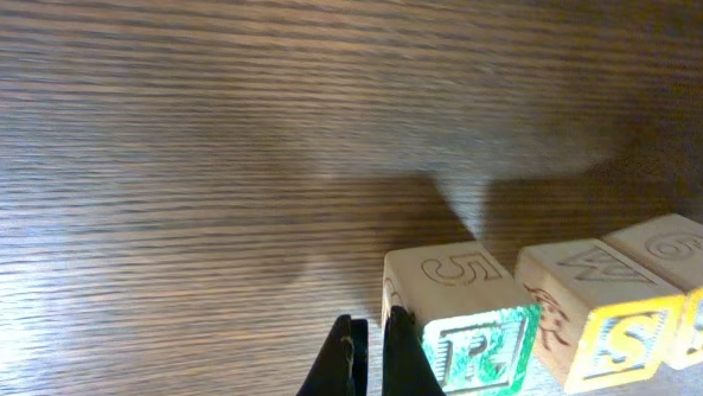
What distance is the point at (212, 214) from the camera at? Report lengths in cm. 9.7
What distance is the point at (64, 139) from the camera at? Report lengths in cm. 8.4
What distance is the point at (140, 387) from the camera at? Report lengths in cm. 11.2
